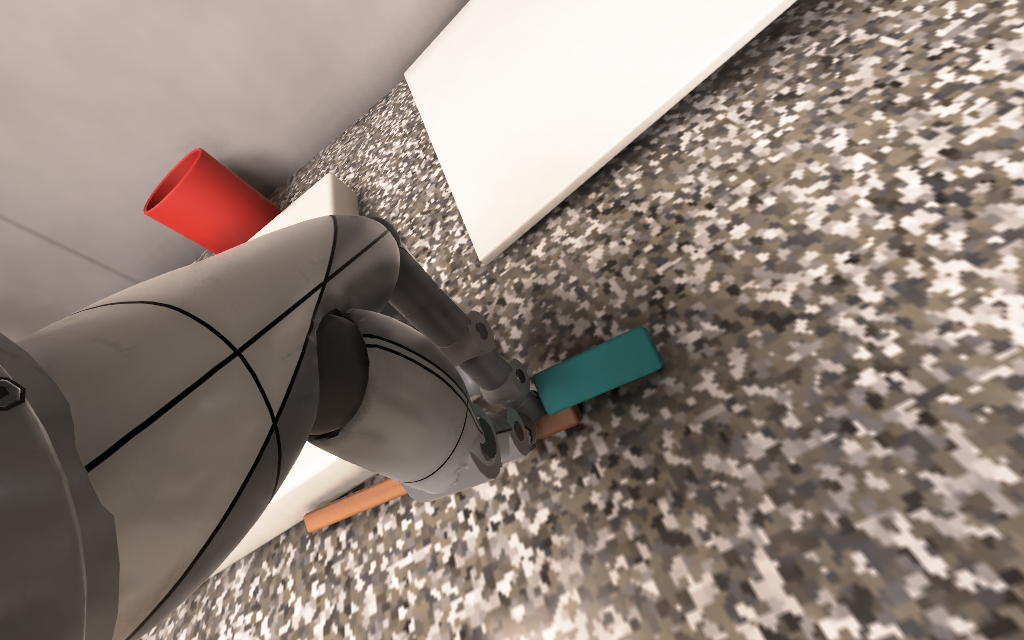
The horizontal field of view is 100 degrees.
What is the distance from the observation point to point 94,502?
45 mm

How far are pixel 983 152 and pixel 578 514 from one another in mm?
202

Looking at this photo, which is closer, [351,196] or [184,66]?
[351,196]

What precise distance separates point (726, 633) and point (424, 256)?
10.38 inches

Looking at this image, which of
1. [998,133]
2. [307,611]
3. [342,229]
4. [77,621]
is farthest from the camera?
[307,611]

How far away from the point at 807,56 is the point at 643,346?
0.613ft

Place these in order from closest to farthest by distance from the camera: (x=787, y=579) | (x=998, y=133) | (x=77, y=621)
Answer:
1. (x=77, y=621)
2. (x=787, y=579)
3. (x=998, y=133)

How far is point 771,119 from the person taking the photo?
0.216 m

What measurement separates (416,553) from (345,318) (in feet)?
0.497

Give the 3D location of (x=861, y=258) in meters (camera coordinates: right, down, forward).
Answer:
(0.132, -0.023, 0.164)

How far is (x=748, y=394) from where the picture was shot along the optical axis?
0.528ft

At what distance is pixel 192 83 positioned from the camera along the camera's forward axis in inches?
18.14

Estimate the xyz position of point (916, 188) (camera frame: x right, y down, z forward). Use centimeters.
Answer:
(15.4, -5.0, 16.6)

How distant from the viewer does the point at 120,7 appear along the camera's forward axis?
0.406 m

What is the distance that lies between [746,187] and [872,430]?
0.118 meters

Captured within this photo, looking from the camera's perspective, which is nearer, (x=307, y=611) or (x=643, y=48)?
(x=307, y=611)

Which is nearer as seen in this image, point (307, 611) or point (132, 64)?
point (307, 611)

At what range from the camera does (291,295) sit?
0.254 ft

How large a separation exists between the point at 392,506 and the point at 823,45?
0.321m

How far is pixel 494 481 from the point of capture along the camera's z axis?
0.197 m

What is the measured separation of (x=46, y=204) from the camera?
0.498 metres

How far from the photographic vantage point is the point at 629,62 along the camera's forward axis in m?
0.259

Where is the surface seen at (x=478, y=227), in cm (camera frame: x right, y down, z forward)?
(-2.2, -6.0, 28.2)
